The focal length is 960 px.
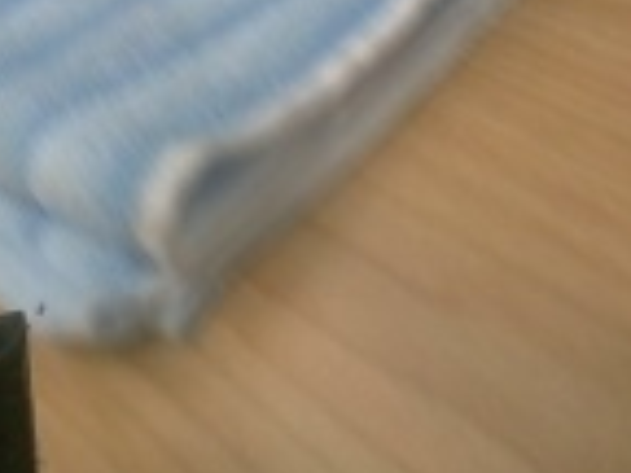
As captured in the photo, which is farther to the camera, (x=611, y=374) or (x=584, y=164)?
(x=584, y=164)

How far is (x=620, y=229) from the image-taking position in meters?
0.166

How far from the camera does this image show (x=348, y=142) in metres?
0.178

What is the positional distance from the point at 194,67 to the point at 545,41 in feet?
0.239

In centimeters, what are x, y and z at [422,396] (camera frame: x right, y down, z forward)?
(1.7, 2.5, 14.9)

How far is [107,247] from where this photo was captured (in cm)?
15.6

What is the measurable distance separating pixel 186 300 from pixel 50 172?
0.097ft

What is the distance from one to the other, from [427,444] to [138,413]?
0.152 feet

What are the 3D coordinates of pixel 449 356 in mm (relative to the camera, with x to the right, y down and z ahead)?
(22, 20, 153)

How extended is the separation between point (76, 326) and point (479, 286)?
67 mm

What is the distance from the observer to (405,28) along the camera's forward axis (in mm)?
181

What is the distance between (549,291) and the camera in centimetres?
15.9

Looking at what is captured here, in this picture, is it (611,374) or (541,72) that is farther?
(541,72)

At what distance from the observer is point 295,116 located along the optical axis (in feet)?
0.535

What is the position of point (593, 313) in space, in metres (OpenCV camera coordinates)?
(0.046, 0.013, 0.156)

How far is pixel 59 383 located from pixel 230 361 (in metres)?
0.029

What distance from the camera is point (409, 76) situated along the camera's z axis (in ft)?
0.613

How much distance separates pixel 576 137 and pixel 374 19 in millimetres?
43

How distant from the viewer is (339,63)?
0.557ft

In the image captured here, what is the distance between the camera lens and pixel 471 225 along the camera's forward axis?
0.169 metres
